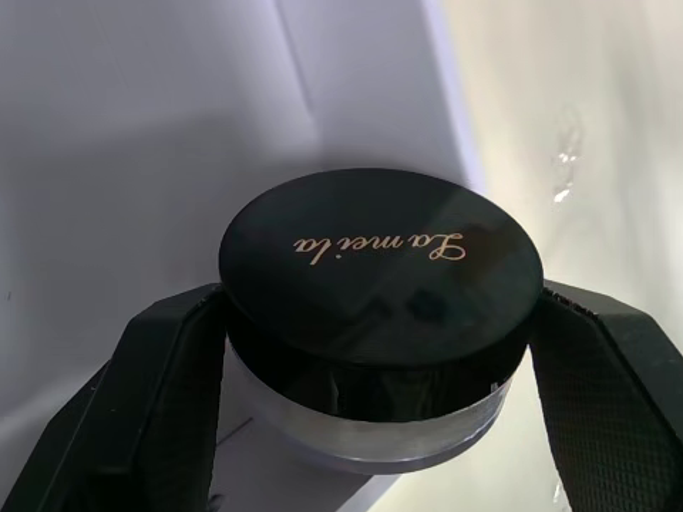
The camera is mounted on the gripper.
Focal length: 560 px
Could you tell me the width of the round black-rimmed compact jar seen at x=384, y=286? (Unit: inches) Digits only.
1.8

